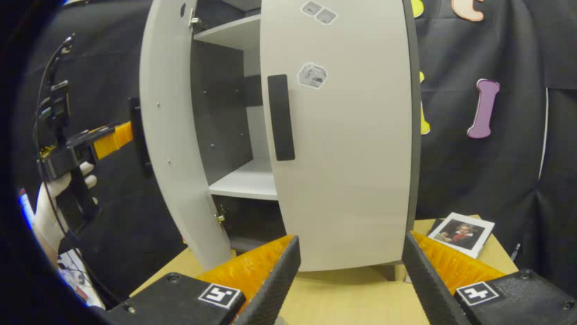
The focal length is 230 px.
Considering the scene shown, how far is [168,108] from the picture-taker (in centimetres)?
41.0

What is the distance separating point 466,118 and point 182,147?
3.410 feet

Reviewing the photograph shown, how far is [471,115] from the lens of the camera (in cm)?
70.6

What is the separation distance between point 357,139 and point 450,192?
0.843 metres

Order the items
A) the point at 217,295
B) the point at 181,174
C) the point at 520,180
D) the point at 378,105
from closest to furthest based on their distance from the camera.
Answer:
the point at 217,295
the point at 378,105
the point at 181,174
the point at 520,180

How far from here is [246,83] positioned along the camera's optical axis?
66.4cm

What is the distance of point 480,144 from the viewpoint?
722 mm

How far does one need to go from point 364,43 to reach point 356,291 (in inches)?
27.47

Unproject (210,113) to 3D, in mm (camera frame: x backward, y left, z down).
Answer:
(-563, 213, -140)

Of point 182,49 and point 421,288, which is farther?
point 182,49

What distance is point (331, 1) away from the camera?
28.3 cm

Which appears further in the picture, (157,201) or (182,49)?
(157,201)

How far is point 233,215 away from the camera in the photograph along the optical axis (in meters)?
0.684

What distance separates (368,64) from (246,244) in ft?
2.069

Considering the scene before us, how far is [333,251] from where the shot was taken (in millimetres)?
451

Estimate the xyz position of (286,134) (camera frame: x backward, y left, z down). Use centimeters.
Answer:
(-35.0, 0.4, -5.0)

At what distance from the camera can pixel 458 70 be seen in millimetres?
669
